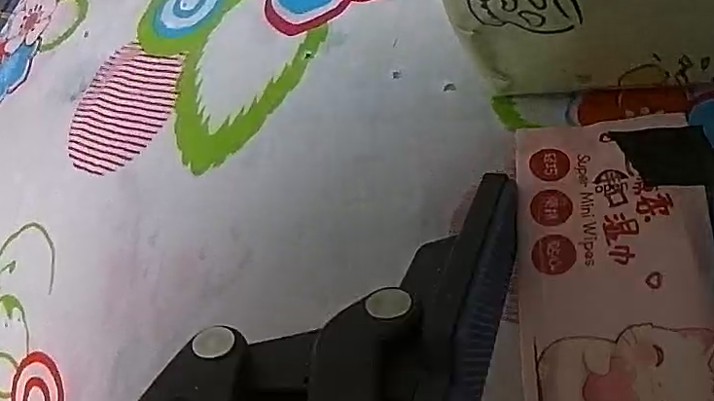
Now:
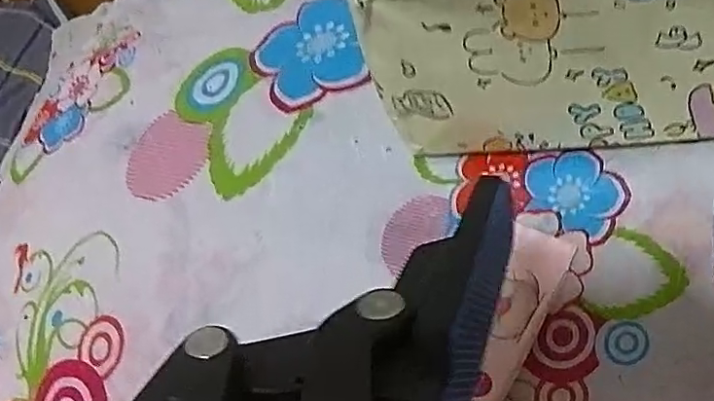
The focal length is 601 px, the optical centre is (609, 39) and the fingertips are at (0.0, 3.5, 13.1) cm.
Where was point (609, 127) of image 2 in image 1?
out of view
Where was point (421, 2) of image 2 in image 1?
out of view
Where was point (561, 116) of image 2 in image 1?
out of view
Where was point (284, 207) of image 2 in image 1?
[279, 184]
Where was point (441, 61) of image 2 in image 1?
out of view
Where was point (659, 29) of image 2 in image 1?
out of view
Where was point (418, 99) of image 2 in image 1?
out of view
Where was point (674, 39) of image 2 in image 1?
out of view
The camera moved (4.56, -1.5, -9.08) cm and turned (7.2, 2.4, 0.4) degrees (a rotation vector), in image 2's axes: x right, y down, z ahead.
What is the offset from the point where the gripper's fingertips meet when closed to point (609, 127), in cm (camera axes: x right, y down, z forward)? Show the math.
Same point in image 1: out of view, so can't triangulate
Depth by eye ~ 22.4 cm
Right of the camera = (x - centre x) * depth / focal length = (609 - 609) * 22.4 / 601 = 0.0 cm
Down from the camera = (y - centre y) * depth / focal length = (127 - 39) * 22.4 / 601 = 3.3 cm
Offset = (right, down, depth) - fingertips = (0.0, 3.3, 22.4) - (0.0, 3.5, 13.1) = (0.0, -0.2, 9.3) cm
Is that point where the fingertips would close? no
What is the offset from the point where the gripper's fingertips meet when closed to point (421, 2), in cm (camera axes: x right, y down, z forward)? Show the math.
Same point in image 1: out of view, so can't triangulate
Depth by eye ~ 17.5 cm
Right of the camera ~ -5.7 cm
Down from the camera ~ -1.1 cm
Offset = (right, down, depth) - fingertips = (-5.7, -1.1, 17.5) - (0.0, 3.5, 13.1) = (-5.7, -4.6, 4.4) cm
Is that point where the fingertips would close? no
